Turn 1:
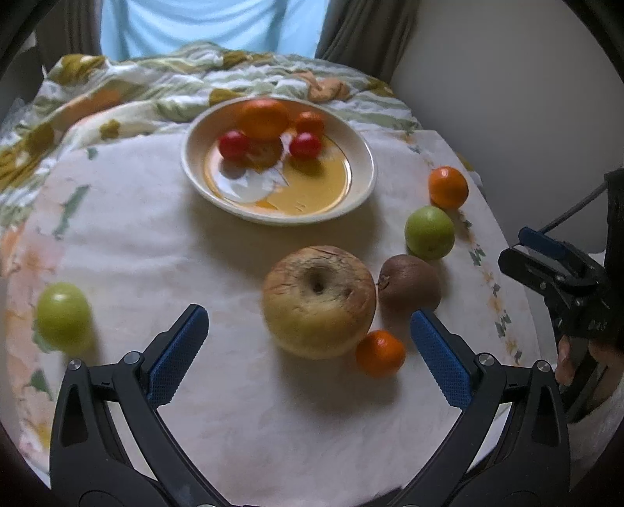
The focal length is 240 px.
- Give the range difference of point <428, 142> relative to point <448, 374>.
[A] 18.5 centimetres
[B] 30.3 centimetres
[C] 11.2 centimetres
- B
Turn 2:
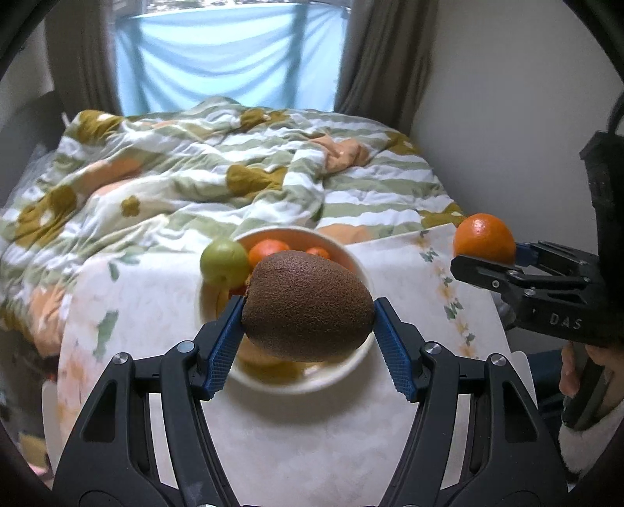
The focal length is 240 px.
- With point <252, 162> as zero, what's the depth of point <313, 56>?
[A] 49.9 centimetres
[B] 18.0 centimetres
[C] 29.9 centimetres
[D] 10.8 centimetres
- C
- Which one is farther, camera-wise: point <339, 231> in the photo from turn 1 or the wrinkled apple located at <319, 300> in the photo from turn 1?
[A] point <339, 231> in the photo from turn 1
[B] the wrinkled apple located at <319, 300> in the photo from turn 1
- A
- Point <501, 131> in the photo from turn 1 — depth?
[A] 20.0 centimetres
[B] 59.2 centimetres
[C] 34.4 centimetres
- B
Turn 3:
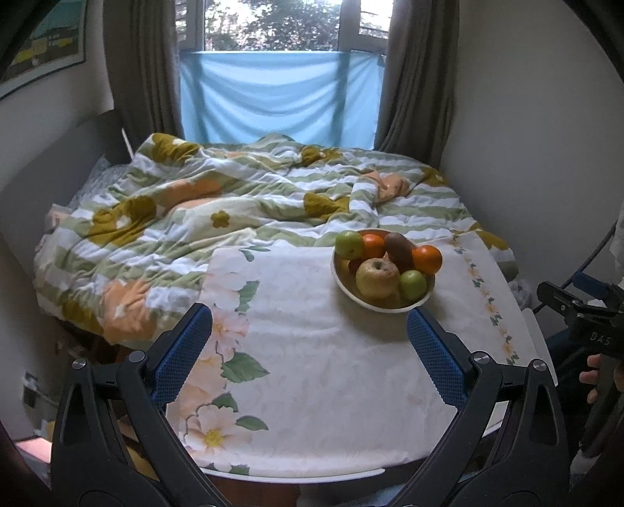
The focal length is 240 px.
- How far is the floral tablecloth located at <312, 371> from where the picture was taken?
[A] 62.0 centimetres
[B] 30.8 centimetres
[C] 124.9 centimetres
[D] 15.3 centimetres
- B
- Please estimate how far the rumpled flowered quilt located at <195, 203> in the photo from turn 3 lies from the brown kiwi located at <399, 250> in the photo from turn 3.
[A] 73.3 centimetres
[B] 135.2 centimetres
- A
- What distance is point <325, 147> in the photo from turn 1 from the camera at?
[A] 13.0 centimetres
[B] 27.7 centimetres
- B
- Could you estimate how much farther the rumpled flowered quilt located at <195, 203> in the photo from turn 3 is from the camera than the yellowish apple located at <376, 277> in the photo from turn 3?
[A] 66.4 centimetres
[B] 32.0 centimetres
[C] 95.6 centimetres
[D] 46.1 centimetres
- D
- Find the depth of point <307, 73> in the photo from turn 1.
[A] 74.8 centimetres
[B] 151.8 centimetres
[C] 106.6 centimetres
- A
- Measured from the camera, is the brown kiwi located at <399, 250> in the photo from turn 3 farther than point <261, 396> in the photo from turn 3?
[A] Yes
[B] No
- A
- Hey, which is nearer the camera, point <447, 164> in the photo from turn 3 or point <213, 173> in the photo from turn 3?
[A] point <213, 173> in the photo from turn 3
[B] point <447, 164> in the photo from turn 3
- A
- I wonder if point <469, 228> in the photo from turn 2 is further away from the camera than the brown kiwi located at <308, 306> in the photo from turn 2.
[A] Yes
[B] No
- A
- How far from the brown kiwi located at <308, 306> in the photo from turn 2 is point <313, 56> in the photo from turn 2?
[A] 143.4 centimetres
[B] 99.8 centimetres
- A
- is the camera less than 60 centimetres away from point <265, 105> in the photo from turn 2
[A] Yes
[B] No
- B
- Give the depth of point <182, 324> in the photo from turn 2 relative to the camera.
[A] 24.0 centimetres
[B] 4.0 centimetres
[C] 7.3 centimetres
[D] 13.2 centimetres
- A
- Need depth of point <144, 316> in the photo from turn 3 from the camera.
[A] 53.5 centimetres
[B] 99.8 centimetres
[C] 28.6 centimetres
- A
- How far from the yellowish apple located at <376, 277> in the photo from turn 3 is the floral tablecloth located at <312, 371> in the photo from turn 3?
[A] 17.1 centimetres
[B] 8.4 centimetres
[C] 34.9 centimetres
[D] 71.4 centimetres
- A
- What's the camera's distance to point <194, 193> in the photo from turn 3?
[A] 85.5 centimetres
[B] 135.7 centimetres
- A
